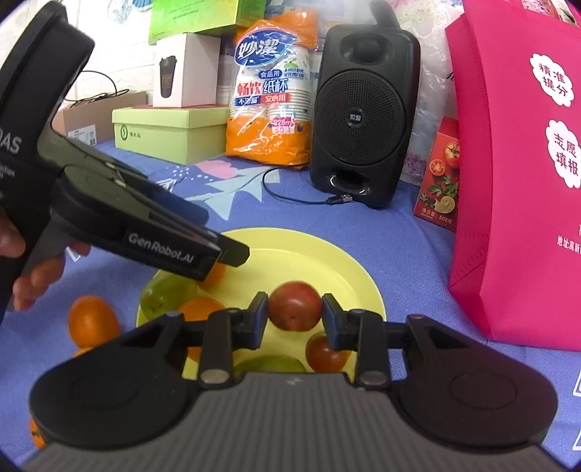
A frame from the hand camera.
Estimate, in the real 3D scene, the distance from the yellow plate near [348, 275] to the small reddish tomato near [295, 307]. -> 125 millimeters
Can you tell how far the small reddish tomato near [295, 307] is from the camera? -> 125 millimeters
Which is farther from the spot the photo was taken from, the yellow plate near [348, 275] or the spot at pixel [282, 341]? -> The yellow plate near [348, 275]
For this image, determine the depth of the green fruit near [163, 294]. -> 182 millimeters
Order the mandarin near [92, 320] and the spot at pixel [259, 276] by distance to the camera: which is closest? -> The mandarin near [92, 320]
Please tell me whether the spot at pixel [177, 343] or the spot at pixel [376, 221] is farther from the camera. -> The spot at pixel [376, 221]
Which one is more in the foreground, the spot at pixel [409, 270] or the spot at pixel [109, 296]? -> The spot at pixel [109, 296]
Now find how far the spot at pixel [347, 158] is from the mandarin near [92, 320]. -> 332 millimeters
